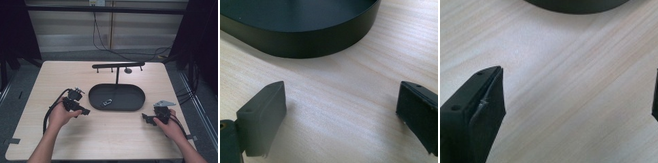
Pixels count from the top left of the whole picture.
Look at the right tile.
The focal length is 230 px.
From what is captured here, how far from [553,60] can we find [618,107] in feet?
0.182

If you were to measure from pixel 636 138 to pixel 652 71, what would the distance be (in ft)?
0.161

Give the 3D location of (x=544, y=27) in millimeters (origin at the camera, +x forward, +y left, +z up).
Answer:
(157, 3, 37)

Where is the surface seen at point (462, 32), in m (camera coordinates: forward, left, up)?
(0.152, 0.057, 0.033)

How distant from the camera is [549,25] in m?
0.158

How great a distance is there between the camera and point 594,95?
15.6 centimetres

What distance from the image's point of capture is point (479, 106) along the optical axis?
0.076 m

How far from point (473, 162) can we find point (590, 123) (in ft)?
0.318

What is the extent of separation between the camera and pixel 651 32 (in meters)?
0.165

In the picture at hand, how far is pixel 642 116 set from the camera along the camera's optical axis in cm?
15.8

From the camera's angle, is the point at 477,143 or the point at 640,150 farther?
the point at 640,150

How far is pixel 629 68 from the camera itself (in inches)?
6.32

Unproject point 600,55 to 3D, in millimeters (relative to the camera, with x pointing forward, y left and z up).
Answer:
(159, -36, 19)

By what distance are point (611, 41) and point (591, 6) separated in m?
0.030

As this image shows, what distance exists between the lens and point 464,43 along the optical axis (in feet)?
0.495

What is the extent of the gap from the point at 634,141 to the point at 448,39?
142 millimetres

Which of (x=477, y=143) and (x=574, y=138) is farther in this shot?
(x=574, y=138)

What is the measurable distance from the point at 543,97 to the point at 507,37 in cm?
4.7

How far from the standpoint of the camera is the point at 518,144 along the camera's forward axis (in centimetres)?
14.8

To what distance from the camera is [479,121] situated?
0.074m
